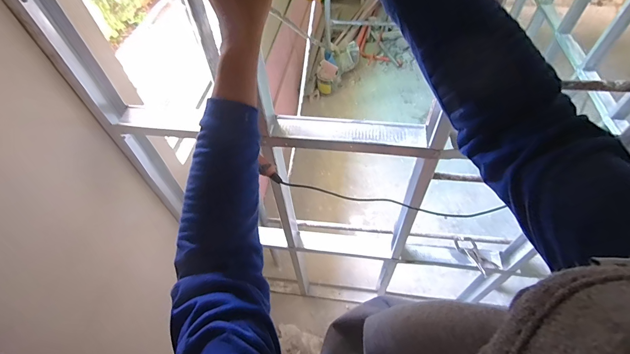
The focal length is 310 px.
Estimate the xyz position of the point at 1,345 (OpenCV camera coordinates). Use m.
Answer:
(-0.673, 0.363, 0.675)

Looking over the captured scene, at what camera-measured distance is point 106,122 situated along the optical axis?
79.1cm

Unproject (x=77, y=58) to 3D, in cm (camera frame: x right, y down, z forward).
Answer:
(-54.1, -26.9, 71.5)

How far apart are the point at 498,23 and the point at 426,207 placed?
6.133ft

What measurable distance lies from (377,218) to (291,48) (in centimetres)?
165.5

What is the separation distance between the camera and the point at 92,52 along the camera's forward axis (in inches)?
28.67

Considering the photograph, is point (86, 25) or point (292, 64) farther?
point (292, 64)

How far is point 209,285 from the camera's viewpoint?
308 mm

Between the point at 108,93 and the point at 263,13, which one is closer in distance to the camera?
the point at 263,13

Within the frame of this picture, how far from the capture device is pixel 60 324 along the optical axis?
79.6 centimetres

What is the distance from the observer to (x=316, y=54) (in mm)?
2758

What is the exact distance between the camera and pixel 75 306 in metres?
0.837

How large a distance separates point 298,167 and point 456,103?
186.5 centimetres

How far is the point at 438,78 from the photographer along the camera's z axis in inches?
12.76

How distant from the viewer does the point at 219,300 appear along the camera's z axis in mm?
286

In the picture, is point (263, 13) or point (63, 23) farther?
point (63, 23)

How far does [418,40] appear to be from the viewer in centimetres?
31.3

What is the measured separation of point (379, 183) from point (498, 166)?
75.15 inches

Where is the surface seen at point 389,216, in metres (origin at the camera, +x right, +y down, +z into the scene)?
(0.488, 0.260, 2.063)

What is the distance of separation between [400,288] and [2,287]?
1610mm

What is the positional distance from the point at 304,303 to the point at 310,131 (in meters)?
1.241

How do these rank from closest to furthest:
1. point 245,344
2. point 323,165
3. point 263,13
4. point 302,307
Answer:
point 245,344
point 263,13
point 302,307
point 323,165

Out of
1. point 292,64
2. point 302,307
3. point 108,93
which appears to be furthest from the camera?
point 292,64
